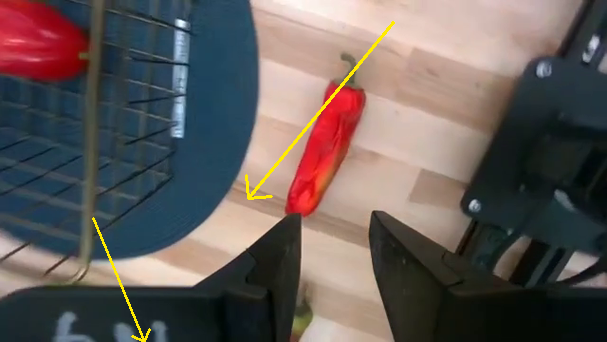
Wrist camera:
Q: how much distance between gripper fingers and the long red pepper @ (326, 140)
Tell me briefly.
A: 5.0 inches away.
